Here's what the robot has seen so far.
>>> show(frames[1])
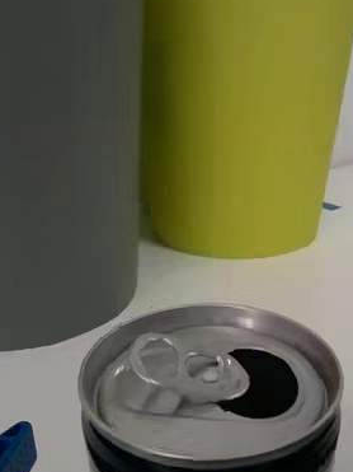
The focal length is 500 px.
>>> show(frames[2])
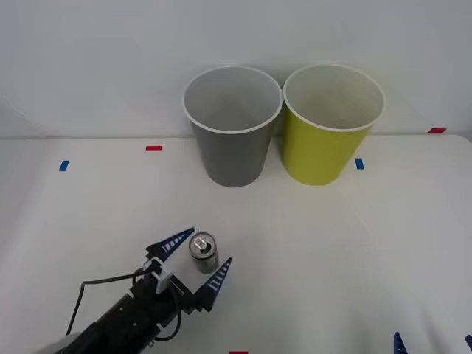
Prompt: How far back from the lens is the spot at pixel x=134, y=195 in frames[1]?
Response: 32.6 centimeters

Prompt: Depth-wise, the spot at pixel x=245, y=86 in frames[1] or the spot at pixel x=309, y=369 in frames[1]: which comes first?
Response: the spot at pixel x=309, y=369 in frames[1]

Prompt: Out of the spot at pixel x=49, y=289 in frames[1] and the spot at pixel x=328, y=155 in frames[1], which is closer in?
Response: the spot at pixel x=49, y=289 in frames[1]

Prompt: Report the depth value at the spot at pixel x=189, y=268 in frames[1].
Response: 40.2 centimeters

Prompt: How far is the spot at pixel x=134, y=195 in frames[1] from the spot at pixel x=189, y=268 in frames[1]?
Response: 9.9 centimeters

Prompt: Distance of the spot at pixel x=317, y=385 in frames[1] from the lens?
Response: 9.5 centimeters

